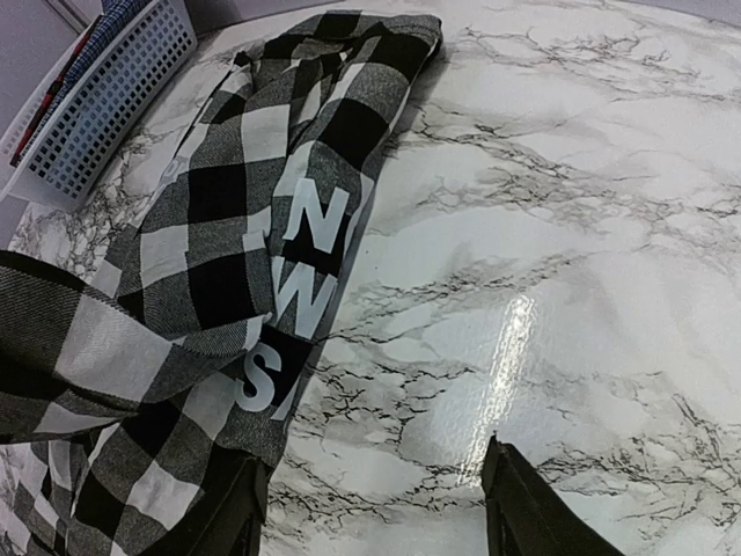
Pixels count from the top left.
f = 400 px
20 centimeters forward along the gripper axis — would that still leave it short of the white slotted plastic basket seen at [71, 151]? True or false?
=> true
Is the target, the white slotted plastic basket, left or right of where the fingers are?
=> Left, that's it.
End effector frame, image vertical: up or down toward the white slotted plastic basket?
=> Shift up.
